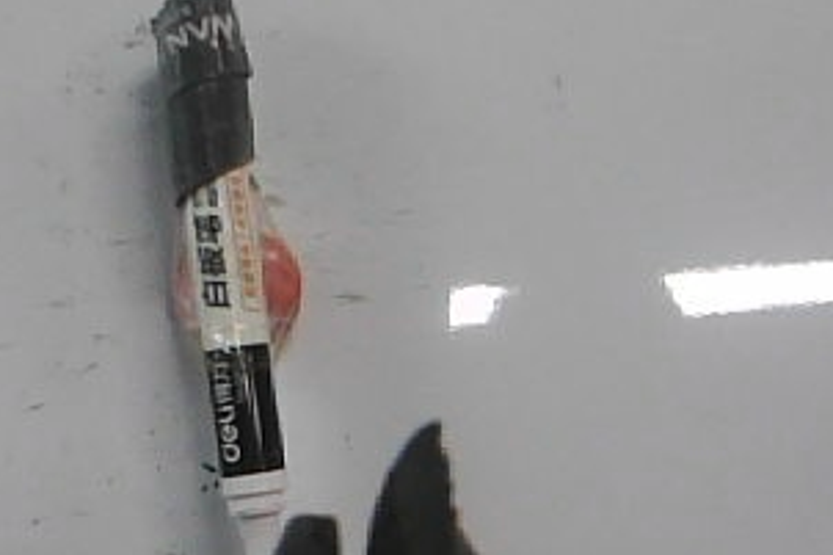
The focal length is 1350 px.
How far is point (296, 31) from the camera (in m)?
0.334
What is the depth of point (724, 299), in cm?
32.9
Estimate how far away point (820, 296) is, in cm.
32.9
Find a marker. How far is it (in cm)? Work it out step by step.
Pixel: (230, 249)
Edges: (175, 286), (299, 276)
Size in pixels = √((299 - 175)² + (286 - 276)²) = 124 px
Physical size ≈ 2.9 cm
Distance from the camera = focal length · physical size / size in pixels = 1350 · 2.9 / 124 = 31.6 cm
